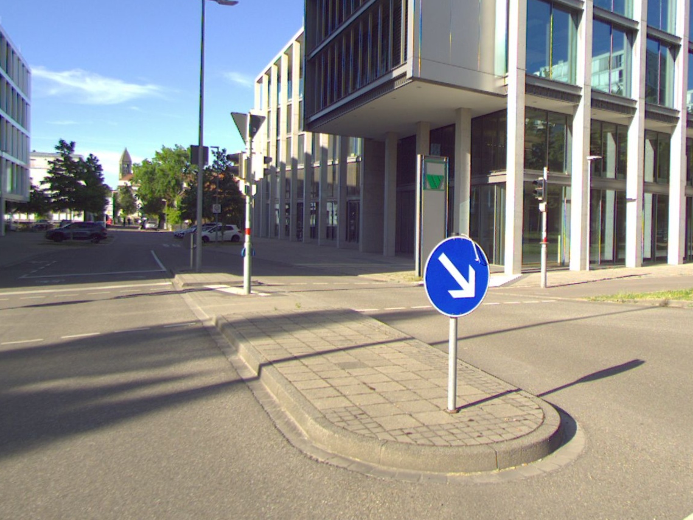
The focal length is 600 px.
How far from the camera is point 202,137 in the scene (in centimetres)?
1934

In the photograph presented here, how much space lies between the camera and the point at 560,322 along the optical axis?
9.95 metres

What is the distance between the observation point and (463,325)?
30.9 ft

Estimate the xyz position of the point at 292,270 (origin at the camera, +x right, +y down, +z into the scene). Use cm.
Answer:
(-192, 35, 2210)

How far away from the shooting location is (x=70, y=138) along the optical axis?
143 ft

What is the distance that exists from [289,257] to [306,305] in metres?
19.8

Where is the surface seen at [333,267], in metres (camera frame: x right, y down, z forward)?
(-0.47, 0.26, 24.35)

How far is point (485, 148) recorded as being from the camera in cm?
2763

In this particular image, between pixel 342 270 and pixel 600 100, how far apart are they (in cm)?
1320

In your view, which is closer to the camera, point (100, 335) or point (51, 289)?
point (100, 335)

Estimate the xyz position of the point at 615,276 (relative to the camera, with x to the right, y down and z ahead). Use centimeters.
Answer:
(967, 55, 2135)

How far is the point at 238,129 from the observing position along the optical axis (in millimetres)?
13856

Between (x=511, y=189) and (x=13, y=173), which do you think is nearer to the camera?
(x=511, y=189)

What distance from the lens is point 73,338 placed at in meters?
8.32

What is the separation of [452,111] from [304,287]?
52.0ft

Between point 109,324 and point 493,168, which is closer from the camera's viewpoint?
point 109,324

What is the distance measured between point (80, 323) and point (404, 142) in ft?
94.3

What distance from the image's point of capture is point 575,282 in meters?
18.7

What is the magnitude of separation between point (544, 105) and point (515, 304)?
630 inches

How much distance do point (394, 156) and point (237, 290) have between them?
2131 cm

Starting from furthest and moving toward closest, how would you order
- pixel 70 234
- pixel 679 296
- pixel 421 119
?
1. pixel 70 234
2. pixel 421 119
3. pixel 679 296

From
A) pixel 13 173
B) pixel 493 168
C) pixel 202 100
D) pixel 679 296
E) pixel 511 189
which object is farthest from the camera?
pixel 13 173

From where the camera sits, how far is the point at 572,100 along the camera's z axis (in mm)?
24650
